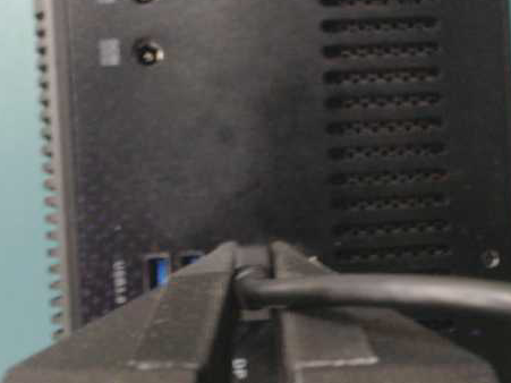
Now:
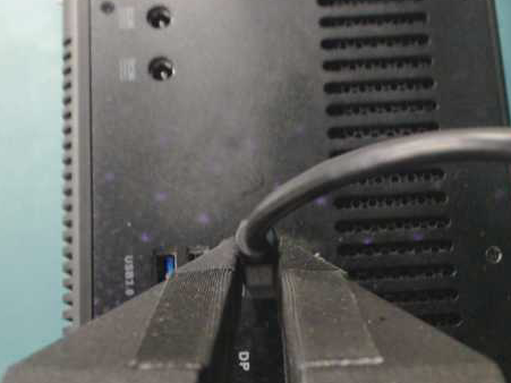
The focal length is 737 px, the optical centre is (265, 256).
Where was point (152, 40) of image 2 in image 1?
[135, 17]
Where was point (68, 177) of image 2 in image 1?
[49, 171]
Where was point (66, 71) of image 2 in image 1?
[40, 50]
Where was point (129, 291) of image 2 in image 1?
[120, 299]
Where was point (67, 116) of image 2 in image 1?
[44, 102]
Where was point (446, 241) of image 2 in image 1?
[444, 245]
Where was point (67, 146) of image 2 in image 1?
[46, 137]
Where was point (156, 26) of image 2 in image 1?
[140, 0]
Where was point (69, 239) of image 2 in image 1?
[53, 237]
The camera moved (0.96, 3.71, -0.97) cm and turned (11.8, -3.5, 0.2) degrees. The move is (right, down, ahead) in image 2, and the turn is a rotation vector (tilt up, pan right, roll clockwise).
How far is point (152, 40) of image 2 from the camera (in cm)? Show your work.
Same point in image 1: (135, 17)
Lens distortion: small
Without the rotation = (135, 17) rotated by (-11.8, 3.5, -0.2) degrees = (185, 178)
Disparity in y = 178 − 40 = 138 px
Pixels from centre = 178 − 256 = -78 px
Depth = (focal length × move down − pixels from centre × move ahead) ÷ disparity = (737 × 3.71 − (-78) × (-0.97)) ÷ 138 = (2734.27 − 75.66) ÷ 138 = 2658.61 ÷ 138 = 19.3 cm
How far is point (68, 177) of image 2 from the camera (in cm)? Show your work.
Same point in image 1: (49, 171)
Lens distortion: small
Without the rotation = (49, 171) rotated by (-11.8, 3.5, -0.2) degrees = (98, 324)
Disparity in y = 324 − 177 = 147 px
Pixels from centre = 324 − 256 = 68 px
Depth = (focal length × move down − pixels from centre × move ahead) ÷ disparity = (737 × 3.71 − 68 × (-0.97)) ÷ 147 = (2734.27 − (-65.96)) ÷ 147 = 2800.23 ÷ 147 = 19.0 cm
